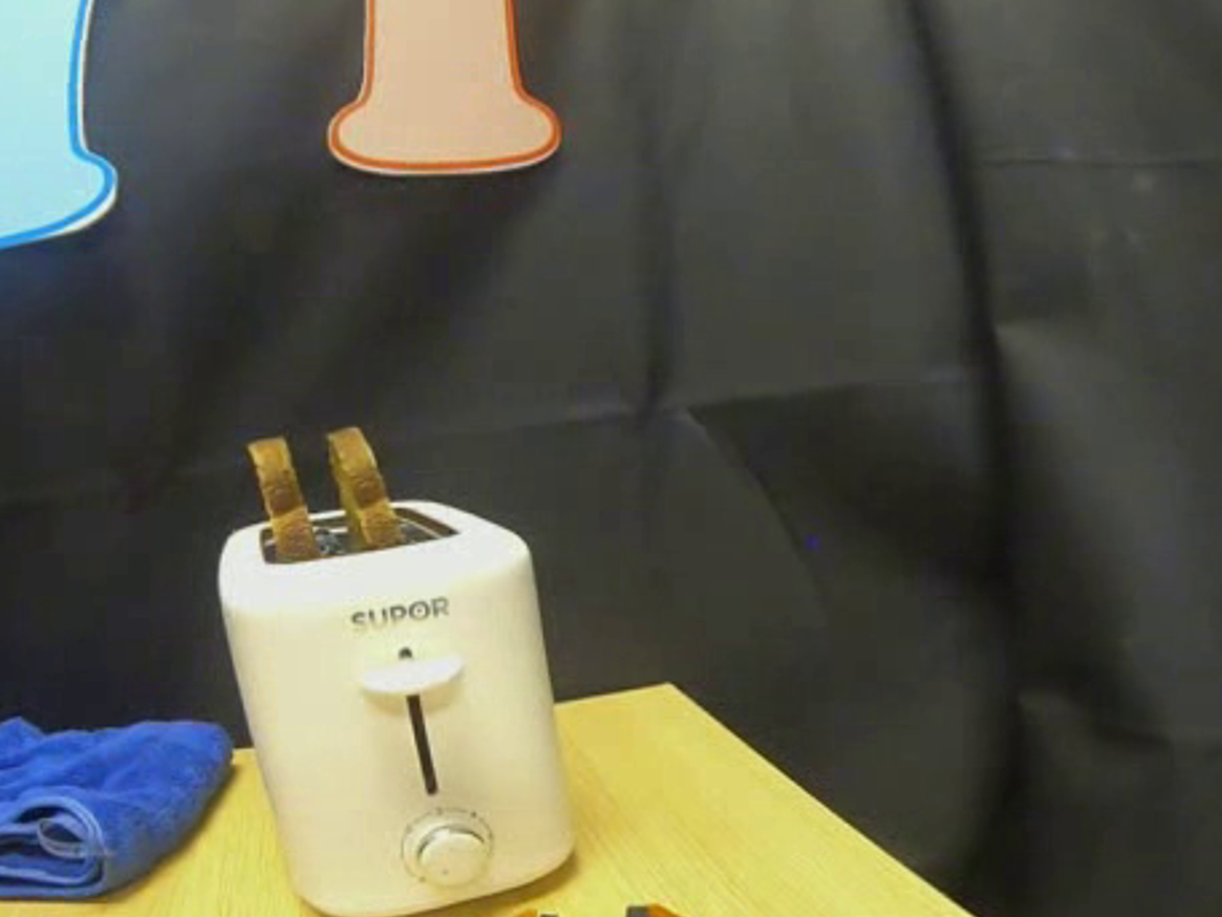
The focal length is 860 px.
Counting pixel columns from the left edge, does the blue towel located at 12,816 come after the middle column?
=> No.
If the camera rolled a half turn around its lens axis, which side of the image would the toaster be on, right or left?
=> Right.
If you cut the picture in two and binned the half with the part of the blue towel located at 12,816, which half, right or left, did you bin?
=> Left.
